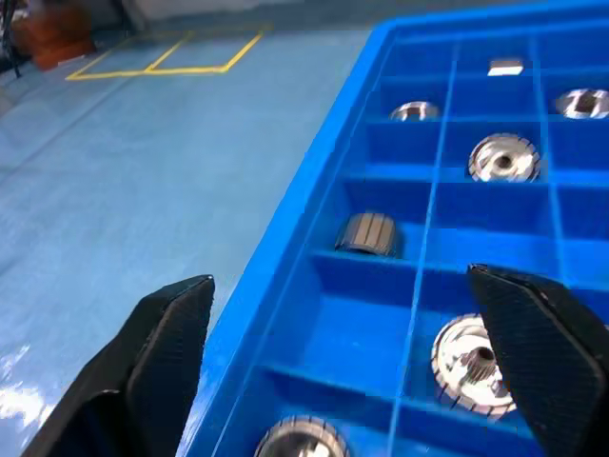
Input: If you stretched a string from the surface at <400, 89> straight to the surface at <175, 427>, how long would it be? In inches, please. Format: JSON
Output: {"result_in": 9.7}
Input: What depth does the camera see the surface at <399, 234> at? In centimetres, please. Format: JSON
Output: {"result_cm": 19.2}
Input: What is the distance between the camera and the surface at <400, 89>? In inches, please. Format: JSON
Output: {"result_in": 10.1}
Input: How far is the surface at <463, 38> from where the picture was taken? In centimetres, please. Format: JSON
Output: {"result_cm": 25.9}
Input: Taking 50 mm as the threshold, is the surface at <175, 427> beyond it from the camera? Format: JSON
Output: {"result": true}
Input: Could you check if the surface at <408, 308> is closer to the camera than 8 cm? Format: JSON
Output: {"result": false}
